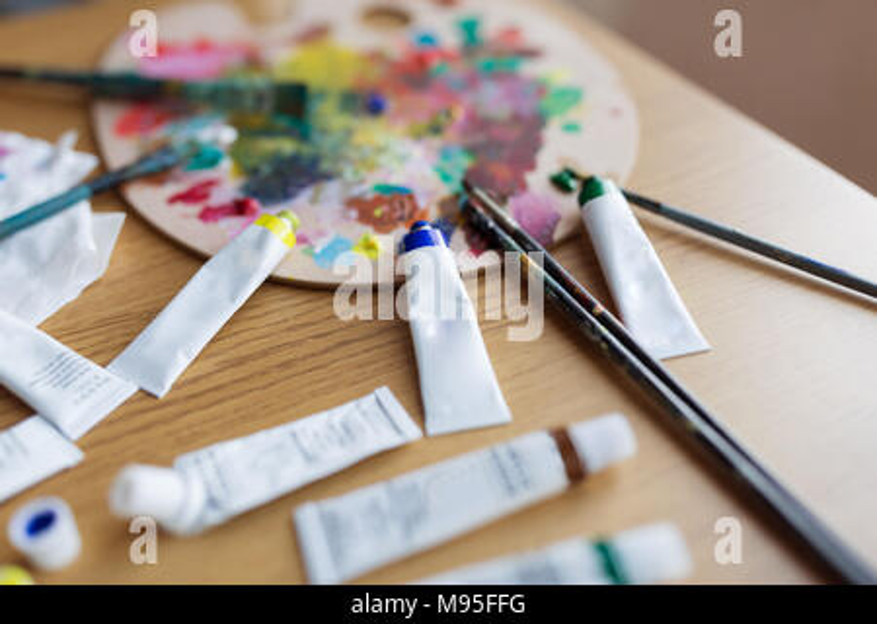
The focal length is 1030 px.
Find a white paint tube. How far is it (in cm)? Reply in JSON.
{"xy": [451, 496], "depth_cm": 31.2}
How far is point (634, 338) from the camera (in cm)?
34.9
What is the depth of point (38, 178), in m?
0.433
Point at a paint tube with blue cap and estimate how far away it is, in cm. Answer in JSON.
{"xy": [447, 340], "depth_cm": 35.6}
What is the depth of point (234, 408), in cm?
34.3
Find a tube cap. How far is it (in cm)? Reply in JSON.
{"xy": [156, 496], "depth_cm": 29.7}
